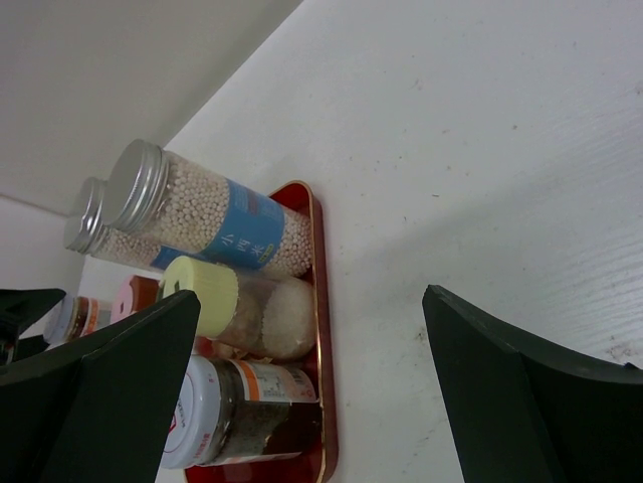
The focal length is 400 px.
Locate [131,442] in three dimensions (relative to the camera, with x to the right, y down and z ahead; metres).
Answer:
(-0.048, 0.049, 0.097)

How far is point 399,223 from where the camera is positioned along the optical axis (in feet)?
0.903

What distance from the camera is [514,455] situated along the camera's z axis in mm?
79

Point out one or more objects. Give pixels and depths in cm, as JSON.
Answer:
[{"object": "cream bottle", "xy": [237, 303], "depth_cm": 24.7}]

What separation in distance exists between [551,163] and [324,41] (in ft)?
0.954

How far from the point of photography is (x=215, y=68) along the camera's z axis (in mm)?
583

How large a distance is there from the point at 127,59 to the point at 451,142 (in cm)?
49.7

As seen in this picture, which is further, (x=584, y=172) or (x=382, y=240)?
(x=382, y=240)

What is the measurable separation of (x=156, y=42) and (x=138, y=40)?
2.3 cm

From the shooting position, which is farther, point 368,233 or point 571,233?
point 368,233

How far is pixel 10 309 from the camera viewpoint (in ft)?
1.359

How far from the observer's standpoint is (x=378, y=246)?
28.3 centimetres

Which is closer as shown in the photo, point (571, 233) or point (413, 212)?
point (571, 233)

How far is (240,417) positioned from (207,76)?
1.729 feet

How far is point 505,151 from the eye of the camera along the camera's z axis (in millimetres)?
236

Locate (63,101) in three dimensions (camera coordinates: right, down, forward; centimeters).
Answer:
(-39.5, -21.9, 59.5)

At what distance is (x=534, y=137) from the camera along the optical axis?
8.90 inches

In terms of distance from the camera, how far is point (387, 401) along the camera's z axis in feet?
0.791
